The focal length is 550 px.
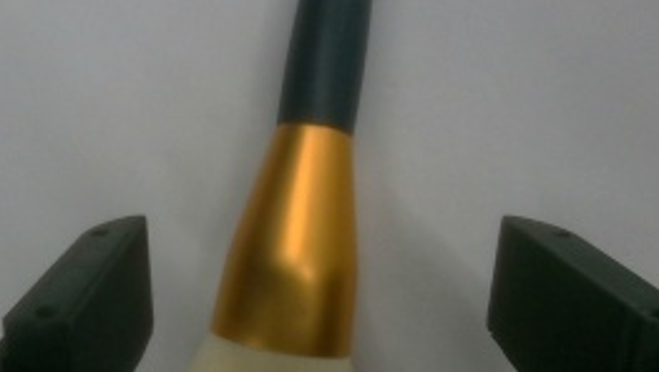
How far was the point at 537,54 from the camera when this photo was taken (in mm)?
138

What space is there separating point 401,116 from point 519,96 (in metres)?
0.029

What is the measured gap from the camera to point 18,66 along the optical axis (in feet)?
0.427

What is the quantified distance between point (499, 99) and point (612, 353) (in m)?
0.077

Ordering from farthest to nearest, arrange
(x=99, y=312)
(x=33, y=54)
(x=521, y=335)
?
(x=33, y=54), (x=521, y=335), (x=99, y=312)

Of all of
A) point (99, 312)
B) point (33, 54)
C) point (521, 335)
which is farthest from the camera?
point (33, 54)

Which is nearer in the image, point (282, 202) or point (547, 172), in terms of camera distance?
point (282, 202)

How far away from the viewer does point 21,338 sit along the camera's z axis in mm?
59

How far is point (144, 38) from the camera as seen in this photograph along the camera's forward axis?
132 mm

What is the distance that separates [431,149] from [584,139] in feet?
0.119

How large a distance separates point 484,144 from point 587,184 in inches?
1.03

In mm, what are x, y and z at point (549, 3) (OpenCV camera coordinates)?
(52, -43, 139)

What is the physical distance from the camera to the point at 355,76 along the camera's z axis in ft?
0.404

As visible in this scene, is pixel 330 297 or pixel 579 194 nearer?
pixel 330 297

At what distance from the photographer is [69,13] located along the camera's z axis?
0.431ft

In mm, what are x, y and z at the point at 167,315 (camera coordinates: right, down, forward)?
(-40, 32, 130)

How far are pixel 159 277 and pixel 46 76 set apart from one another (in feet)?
0.189

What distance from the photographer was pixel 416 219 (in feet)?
0.442

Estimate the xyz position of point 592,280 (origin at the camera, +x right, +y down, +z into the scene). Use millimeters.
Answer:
(36, 13, 78)

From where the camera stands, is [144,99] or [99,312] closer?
[99,312]

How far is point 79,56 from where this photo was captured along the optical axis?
13.1 cm

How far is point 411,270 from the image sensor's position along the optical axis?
13.4 cm

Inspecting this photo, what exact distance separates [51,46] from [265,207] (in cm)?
7.0
